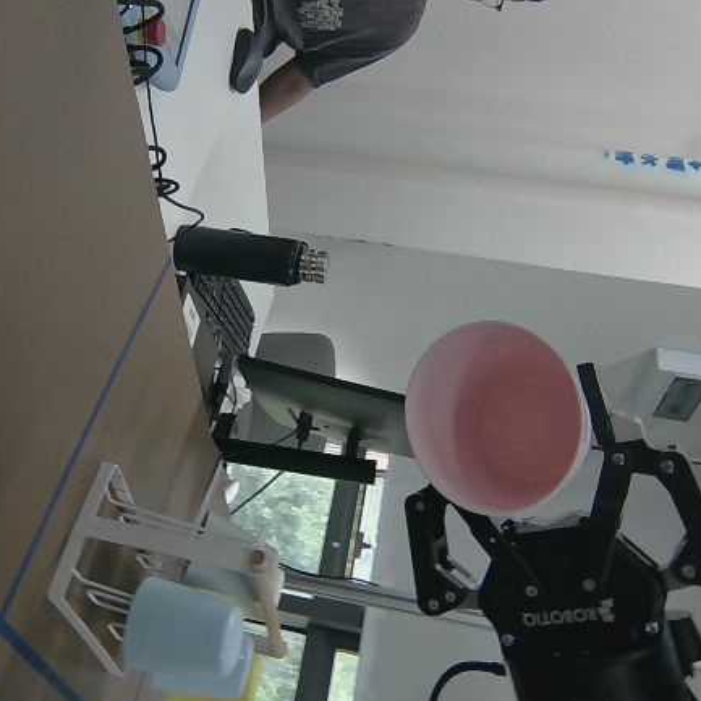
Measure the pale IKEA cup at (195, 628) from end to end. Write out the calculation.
Real size: about 9.7 cm
Edge pixels: (127, 621), (243, 633)
Apparent size = sqrt((243 - 127)^2 + (633 - 621)^2) = 117 px
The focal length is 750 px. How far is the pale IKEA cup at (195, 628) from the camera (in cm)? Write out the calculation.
Depth = focal length * real size / apparent size = 750 * 9.7 / 117 = 62.2 cm
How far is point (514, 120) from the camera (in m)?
2.722
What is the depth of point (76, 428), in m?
0.642
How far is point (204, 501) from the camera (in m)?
1.067
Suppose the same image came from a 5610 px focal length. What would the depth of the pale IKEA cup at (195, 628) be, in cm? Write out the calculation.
Depth = focal length * real size / apparent size = 5610 * 9.7 / 117 = 465.1 cm
